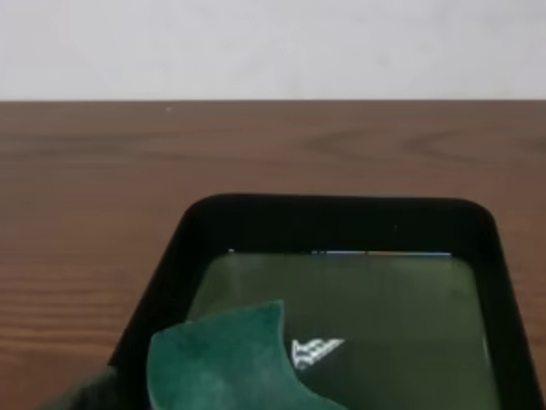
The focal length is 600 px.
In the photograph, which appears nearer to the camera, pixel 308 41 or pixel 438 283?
pixel 438 283

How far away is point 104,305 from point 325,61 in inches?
12.41

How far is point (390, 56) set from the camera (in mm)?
556

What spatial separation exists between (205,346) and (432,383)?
0.112 meters

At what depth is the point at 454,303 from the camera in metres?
0.337

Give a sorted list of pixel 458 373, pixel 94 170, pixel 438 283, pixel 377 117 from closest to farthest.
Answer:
1. pixel 458 373
2. pixel 438 283
3. pixel 94 170
4. pixel 377 117

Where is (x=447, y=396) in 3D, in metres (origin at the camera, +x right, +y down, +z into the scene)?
(0.085, 0.093, 0.285)

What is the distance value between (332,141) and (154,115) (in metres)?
0.180

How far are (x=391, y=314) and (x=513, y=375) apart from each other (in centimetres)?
8.3

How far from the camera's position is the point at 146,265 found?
1.299ft

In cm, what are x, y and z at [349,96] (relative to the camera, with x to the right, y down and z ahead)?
(7.6, -10.6, 58.4)

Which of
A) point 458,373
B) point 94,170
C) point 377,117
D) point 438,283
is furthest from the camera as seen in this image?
point 377,117

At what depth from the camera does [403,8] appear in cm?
52.9

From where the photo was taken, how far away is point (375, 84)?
0.574 metres

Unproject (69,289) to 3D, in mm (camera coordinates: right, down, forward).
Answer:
(-120, 50, 383)

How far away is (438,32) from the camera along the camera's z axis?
538mm

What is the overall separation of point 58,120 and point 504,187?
41.2 centimetres

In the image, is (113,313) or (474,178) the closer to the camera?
(113,313)

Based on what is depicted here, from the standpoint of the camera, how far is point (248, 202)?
14.73 inches

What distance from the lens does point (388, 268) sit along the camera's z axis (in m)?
0.370

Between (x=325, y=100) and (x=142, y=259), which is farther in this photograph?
(x=325, y=100)

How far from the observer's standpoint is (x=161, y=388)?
0.896 ft

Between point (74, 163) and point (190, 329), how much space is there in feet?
0.897
